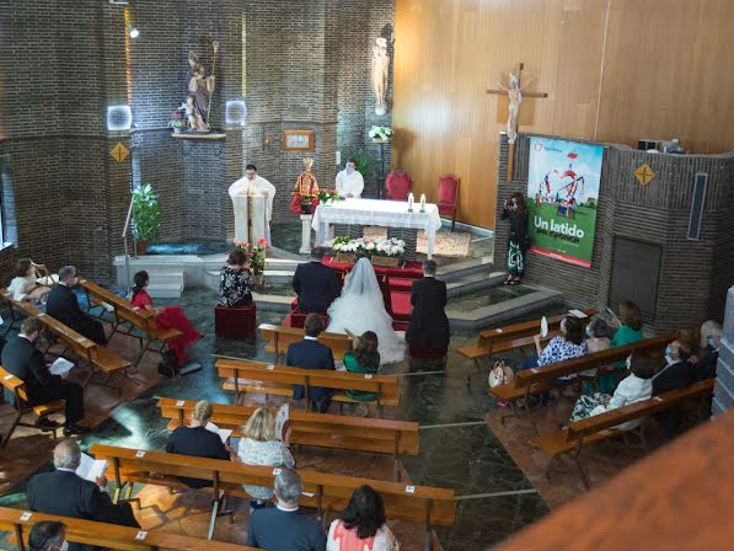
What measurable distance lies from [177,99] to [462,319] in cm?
803

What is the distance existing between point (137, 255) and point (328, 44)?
662cm

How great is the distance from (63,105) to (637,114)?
34.1 feet

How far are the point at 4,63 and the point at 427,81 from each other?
387 inches

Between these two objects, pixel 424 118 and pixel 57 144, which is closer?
pixel 57 144

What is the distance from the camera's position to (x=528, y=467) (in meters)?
9.79

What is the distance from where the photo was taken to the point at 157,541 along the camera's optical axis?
649 cm

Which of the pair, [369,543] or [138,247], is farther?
[138,247]

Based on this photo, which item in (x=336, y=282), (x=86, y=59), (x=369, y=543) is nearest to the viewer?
(x=369, y=543)

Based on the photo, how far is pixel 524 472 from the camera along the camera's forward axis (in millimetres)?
9689

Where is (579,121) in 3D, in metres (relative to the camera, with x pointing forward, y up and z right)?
(17.72, 3.01, 4.15)

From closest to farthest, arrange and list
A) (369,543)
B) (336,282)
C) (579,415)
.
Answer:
(369,543) → (579,415) → (336,282)

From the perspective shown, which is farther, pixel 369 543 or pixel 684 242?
pixel 684 242

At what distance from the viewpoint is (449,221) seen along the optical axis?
21268mm

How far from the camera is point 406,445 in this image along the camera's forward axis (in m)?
9.03

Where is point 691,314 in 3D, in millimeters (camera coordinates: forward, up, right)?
(14156, -601, 5042)

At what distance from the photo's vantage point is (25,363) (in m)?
9.70

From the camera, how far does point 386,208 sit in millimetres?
16653

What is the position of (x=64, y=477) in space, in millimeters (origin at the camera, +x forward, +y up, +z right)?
(6883, -1552, -2322)

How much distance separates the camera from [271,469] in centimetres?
761

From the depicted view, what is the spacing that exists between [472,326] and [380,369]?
2498 millimetres

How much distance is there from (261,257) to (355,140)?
7.21 m

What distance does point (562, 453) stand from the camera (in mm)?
9070
